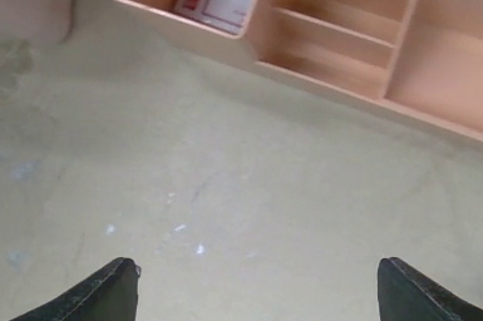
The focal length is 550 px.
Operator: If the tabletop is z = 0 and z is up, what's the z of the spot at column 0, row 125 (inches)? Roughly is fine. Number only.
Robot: 0
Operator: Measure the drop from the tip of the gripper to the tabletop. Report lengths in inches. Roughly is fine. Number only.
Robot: 9
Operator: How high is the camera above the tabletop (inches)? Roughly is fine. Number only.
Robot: 15
